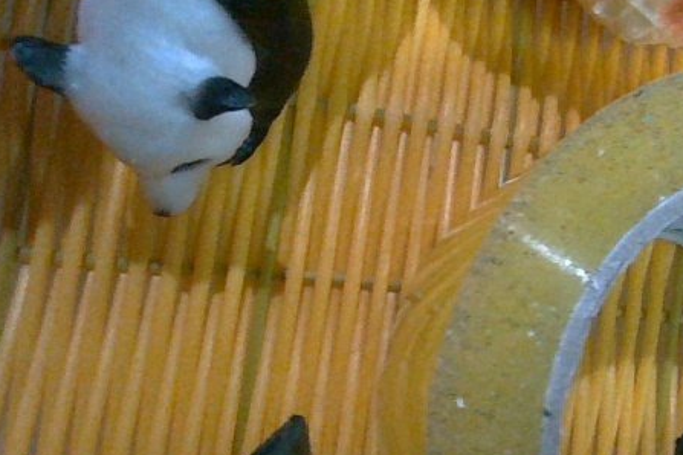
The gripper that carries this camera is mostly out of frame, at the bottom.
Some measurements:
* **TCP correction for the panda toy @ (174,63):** Left by 4.3 cm, up by 5.8 cm
